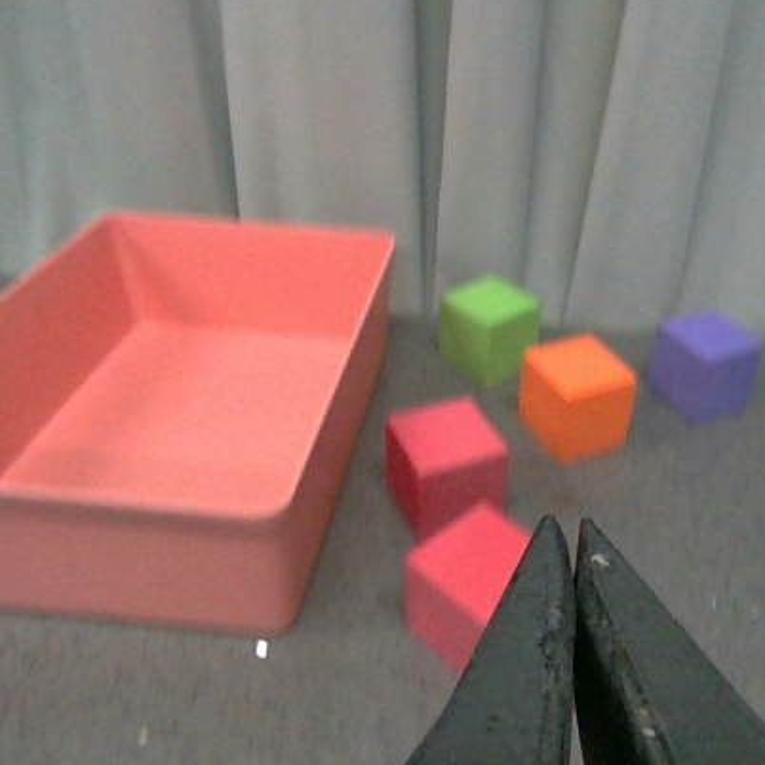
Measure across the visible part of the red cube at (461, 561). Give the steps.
Actual size ≈ 8.1 cm
Edges: (420, 641), (492, 505)
Apparent size = √((492 - 420)² + (641 - 505)²) = 154 px
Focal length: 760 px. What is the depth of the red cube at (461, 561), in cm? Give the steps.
Depth = focal length × actual size / apparent size = 760 × 8.1 / 154 = 40.0 cm
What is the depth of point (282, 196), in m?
0.68
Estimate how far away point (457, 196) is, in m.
0.65
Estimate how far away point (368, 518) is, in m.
0.49
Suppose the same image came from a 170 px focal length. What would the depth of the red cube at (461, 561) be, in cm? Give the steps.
Depth = focal length × actual size / apparent size = 170 × 8.1 / 154 = 8.9 cm
